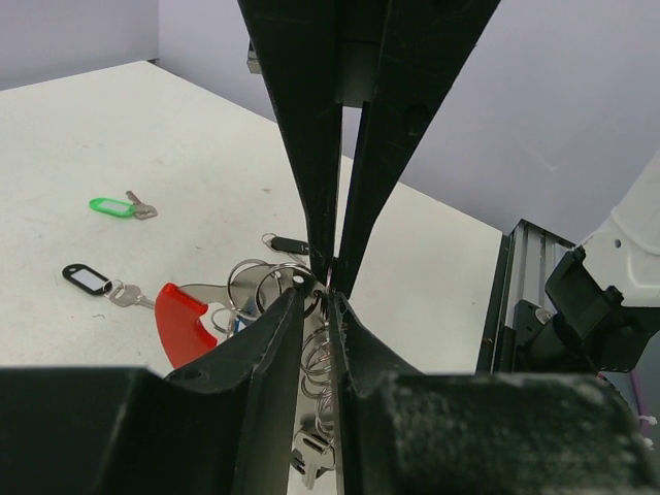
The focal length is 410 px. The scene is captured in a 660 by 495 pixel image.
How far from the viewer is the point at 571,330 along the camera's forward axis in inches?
14.10

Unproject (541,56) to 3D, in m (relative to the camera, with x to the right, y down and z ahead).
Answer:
(0.287, -0.263, 0.538)

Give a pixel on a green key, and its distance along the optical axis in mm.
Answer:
(116, 206), 439 mm

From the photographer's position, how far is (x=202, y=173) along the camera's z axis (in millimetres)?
532

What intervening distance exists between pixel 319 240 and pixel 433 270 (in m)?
0.40

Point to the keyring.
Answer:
(276, 282)

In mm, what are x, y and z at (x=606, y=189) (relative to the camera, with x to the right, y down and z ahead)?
(410, -92, 589)

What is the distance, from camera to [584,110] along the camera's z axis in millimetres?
550

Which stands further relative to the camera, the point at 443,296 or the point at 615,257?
the point at 443,296

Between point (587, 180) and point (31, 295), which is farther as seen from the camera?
point (587, 180)

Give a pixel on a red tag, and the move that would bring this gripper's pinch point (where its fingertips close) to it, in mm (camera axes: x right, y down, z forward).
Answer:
[185, 322], offset (-57, 13, 25)

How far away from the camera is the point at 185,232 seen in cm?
44.4

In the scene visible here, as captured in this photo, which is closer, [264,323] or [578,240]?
[264,323]

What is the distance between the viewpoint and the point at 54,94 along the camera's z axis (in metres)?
0.58

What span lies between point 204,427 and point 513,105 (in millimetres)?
648

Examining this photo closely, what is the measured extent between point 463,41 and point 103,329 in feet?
1.14

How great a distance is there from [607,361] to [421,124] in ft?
1.12

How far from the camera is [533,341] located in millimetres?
420

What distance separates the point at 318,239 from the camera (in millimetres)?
139

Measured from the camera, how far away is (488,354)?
43.5 centimetres
